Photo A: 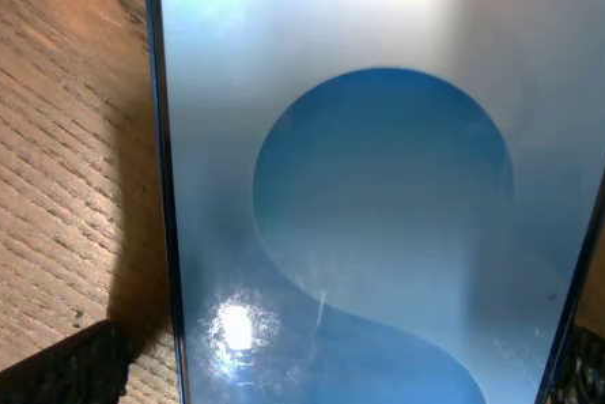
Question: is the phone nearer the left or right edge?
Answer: right

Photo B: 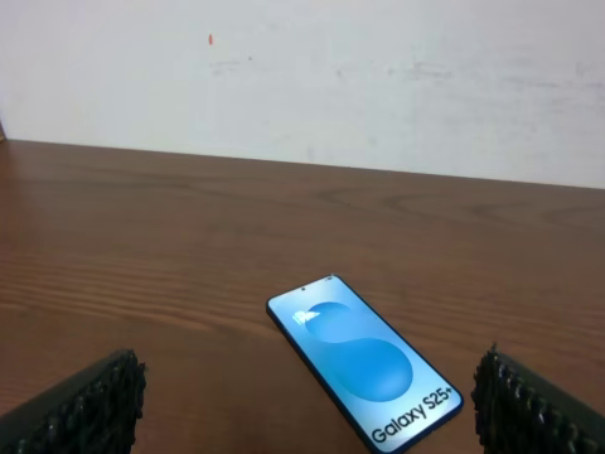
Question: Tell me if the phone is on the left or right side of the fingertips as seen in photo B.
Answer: right

